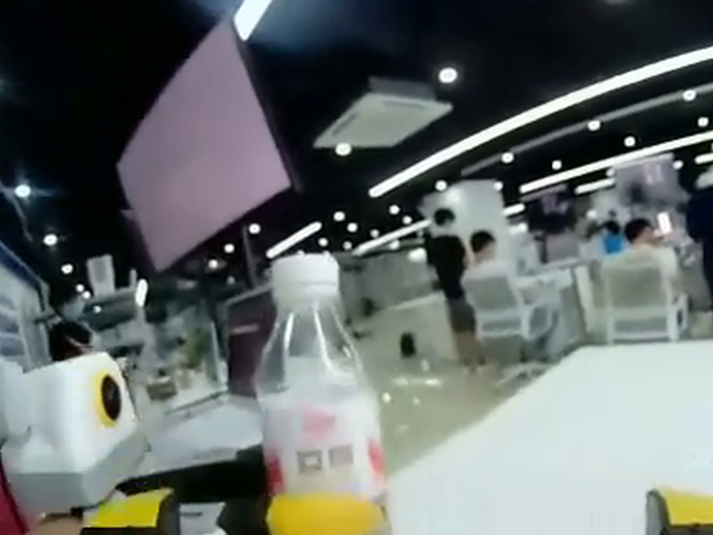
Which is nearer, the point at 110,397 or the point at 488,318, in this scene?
the point at 110,397

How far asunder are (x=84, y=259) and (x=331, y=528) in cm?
518.4

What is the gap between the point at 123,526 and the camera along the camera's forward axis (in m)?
0.072

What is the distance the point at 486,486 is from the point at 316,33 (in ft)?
9.545

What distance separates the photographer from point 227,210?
705mm

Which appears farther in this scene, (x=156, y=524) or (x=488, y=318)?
(x=488, y=318)

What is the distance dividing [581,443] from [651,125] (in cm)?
562.2

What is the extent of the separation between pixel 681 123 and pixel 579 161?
5.566 feet

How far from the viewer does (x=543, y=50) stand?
294.6 centimetres

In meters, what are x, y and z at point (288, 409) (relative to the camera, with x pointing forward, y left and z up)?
(0.162, 0.030, -0.059)

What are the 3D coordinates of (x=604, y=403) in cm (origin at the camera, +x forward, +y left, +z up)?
(64.6, -48.4, -25.8)

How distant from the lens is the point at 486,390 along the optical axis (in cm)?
313.4

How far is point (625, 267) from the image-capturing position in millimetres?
2106

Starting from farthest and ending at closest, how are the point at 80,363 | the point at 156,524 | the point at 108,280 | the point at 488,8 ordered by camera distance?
the point at 108,280 > the point at 488,8 > the point at 80,363 > the point at 156,524

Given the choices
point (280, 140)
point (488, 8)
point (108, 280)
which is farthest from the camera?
point (108, 280)

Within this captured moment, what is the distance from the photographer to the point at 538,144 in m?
4.892

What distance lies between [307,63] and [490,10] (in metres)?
1.449

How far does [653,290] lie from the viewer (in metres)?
1.911

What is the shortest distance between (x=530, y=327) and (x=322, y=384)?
2.913m

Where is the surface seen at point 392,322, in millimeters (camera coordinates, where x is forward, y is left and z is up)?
(5082, -457, -698)

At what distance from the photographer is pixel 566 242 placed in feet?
10.808

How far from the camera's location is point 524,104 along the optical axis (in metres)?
3.879

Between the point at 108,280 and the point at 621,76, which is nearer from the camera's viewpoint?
the point at 621,76
